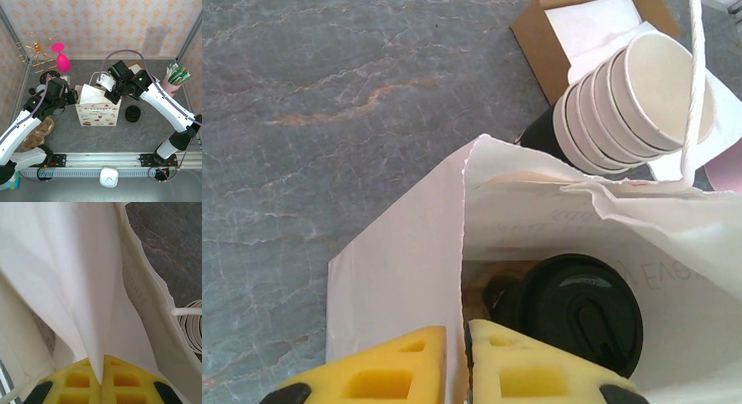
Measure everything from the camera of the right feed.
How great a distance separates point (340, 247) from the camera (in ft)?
1.084

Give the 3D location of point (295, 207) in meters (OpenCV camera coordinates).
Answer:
(-0.145, 0.005, 0.321)

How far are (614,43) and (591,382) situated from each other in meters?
0.529

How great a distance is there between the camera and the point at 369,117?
37.0cm

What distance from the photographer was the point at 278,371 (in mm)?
289

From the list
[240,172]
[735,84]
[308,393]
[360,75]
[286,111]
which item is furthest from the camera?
[735,84]

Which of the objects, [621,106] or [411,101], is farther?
[411,101]

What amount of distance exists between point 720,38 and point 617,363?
676 millimetres

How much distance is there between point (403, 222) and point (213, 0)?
0.323m

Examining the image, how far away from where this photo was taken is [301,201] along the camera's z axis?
32.5 cm

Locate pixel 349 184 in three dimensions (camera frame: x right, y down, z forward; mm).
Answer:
(-107, -15, 346)

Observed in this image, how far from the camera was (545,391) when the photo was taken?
0.072m

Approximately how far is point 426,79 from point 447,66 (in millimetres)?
32

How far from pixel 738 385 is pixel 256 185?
35.0cm

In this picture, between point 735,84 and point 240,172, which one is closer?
point 240,172

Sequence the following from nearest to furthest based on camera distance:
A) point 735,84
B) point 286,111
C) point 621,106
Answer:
point 621,106, point 286,111, point 735,84

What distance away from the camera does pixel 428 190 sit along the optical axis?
0.127 metres

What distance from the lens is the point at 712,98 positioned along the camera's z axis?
11.96 inches

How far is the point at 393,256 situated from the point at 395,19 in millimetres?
330

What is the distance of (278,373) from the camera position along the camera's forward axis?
0.289m

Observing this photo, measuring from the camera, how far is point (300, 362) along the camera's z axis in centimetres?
29.7

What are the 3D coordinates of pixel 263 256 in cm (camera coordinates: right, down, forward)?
(-16.2, 4.3, 30.2)

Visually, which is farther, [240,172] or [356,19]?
[356,19]
